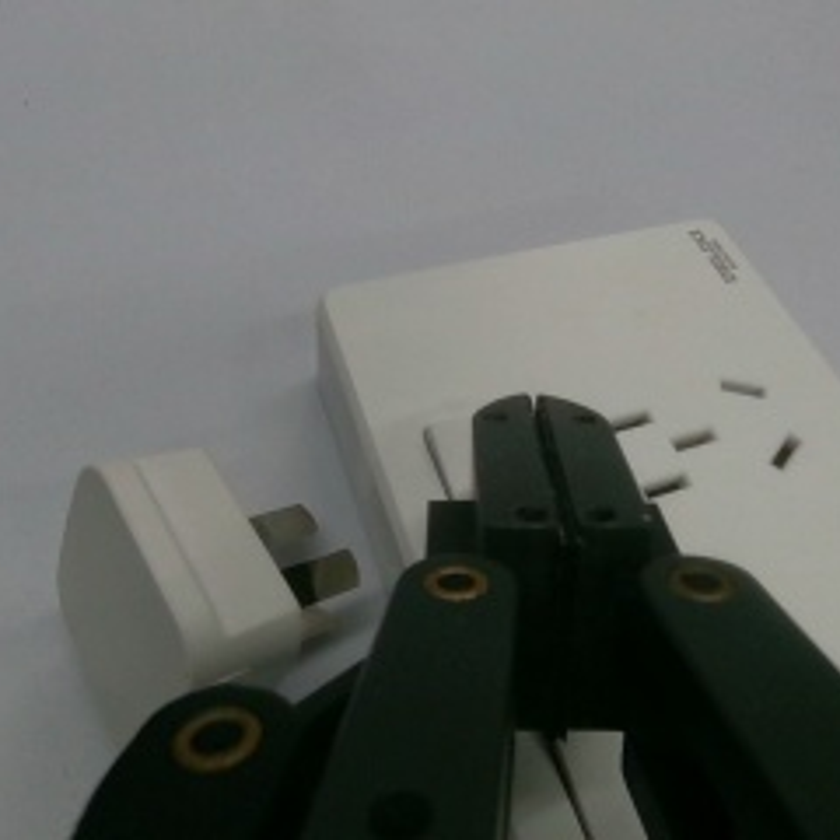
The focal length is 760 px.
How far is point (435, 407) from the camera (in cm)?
12.3
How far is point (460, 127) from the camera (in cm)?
20.7
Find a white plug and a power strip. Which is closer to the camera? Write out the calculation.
White plug: at (180, 596), depth ≈ 9.0 cm
Power strip: at (631, 323), depth ≈ 13.8 cm
Depths: 9.0 < 13.8
Answer: white plug
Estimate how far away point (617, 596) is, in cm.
7.6
